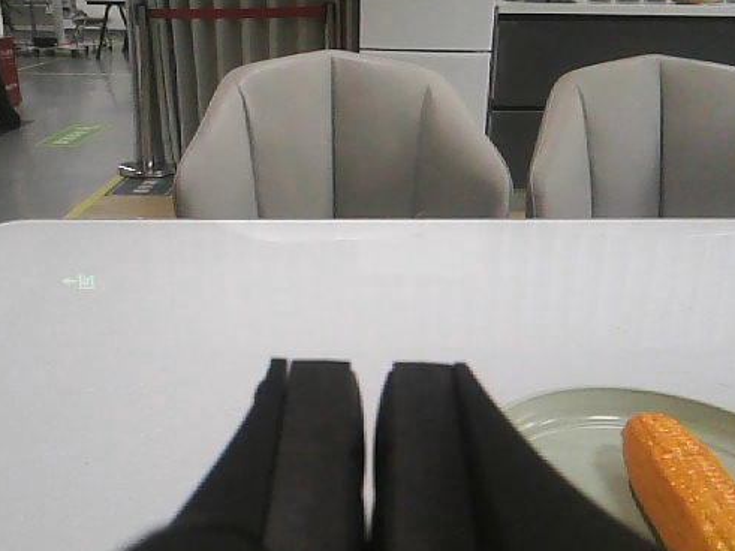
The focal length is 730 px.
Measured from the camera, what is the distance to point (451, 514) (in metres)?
0.08

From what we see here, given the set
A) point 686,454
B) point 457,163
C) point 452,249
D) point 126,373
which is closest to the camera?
point 686,454

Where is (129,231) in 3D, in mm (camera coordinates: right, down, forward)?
(-261, -49, 806)

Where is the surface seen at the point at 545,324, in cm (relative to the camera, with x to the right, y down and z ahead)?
(14.9, 4.0, 61.5)

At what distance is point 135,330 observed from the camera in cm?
59.6

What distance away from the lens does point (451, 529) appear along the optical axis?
0.269 feet

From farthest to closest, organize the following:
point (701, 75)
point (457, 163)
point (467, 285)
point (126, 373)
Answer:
point (701, 75), point (457, 163), point (467, 285), point (126, 373)

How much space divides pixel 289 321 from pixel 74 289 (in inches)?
8.10

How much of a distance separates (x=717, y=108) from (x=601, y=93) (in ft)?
0.60

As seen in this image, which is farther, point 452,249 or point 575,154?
point 575,154

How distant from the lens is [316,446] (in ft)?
0.30

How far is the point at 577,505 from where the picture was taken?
0.08m

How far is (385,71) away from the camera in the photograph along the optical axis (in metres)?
1.13

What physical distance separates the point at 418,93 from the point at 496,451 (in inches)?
42.28

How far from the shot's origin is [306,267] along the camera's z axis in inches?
28.69

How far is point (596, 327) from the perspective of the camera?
613 millimetres

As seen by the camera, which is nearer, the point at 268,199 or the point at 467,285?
the point at 467,285

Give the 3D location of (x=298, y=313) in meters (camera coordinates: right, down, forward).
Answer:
(-0.059, 0.032, 0.628)

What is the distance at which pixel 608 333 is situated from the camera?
0.60m

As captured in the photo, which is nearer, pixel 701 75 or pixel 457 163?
pixel 457 163

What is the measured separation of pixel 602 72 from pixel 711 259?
1.683 ft

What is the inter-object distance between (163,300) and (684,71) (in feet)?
3.06
